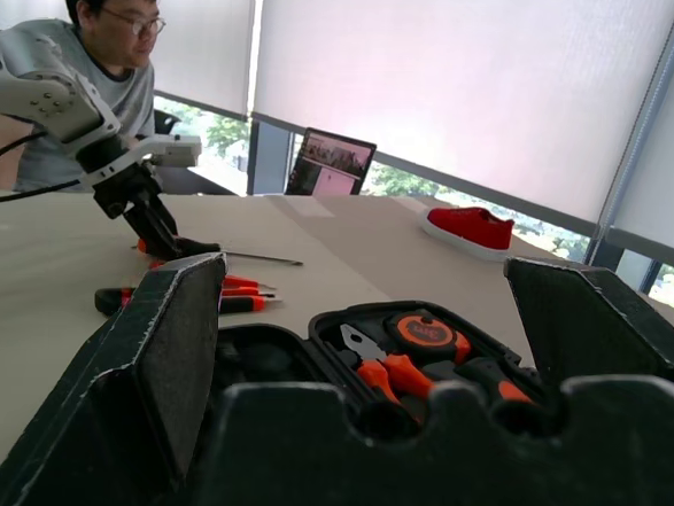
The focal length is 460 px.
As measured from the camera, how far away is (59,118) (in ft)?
1.25

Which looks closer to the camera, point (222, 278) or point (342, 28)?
point (222, 278)

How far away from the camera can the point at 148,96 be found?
120.6cm

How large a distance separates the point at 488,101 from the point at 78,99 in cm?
83.9

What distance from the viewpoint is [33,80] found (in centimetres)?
35.0

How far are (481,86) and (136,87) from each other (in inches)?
33.52

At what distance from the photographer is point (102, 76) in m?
1.06

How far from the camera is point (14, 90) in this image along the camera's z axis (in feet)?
1.14

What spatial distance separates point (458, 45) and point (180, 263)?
1.10 meters

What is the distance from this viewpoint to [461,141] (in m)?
1.04

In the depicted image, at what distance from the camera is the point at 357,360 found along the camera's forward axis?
32.3 cm

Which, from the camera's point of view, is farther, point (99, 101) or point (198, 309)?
point (99, 101)

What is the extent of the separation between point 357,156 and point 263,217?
49.1 centimetres

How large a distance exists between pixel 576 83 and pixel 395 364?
2.567ft

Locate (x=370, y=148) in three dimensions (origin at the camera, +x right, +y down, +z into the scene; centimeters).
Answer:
(8.1, -25.1, 108.5)

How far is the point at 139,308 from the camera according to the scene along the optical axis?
6.7 cm

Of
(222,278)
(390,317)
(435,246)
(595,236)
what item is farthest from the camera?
(595,236)

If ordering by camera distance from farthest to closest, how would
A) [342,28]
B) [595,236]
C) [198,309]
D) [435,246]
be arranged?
1. [342,28]
2. [595,236]
3. [435,246]
4. [198,309]

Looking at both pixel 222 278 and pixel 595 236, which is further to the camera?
pixel 595 236

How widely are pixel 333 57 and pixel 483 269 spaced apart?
969 mm

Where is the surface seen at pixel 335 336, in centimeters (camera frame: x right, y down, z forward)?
(0.0, 6.6, 35.9)

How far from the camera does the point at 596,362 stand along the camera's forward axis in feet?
0.23

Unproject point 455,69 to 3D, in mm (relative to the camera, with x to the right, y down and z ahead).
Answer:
(273, -423, 1037)
